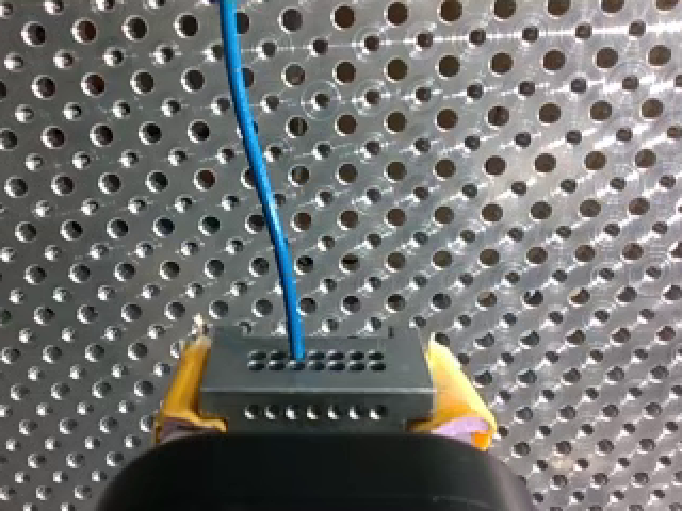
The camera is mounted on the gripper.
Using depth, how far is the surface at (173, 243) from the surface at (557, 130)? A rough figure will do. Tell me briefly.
The distance is about 17cm.
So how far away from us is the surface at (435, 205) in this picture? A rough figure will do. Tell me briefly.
Roughly 27cm from the viewpoint.
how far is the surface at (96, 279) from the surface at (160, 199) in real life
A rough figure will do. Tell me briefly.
Straight line: 5cm.
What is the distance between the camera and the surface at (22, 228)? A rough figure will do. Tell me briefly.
That's 28cm.
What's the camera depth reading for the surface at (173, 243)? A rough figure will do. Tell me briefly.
Depth: 28cm.
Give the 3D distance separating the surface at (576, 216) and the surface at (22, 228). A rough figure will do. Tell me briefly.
About 24cm apart.
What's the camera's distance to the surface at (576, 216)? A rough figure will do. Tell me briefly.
It's 28cm away.
